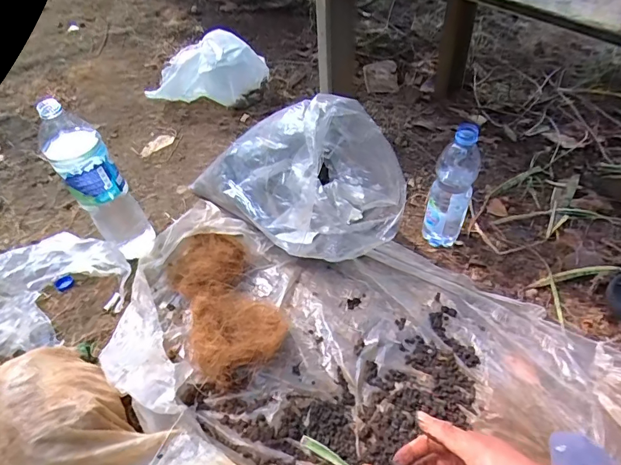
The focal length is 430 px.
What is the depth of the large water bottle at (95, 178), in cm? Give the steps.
Endpoints: (39, 101), (149, 250)
True span ≈ 31.2 cm
Span in the image = √((149 − 39)² + (250 − 101)²) = 185 px
Depth = focal length × true span / span in the image = 430 × 31.2 / 185 = 72.5 cm
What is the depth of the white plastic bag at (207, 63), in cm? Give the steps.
Endpoints: (148, 98), (236, 35)
True span ≈ 29.1 cm
Span in the image = √((236 − 148)² + (98 − 35)²) = 108 px
Depth = focal length × true span / span in the image = 430 × 29.1 / 108 = 115.9 cm
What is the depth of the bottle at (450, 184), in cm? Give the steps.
Endpoints: (469, 122), (435, 247)
True span ≈ 21.8 cm
Span in the image = √((469 − 435)² + (247 − 122)²) = 130 px
Depth = focal length × true span / span in the image = 430 × 21.8 / 130 = 72.1 cm
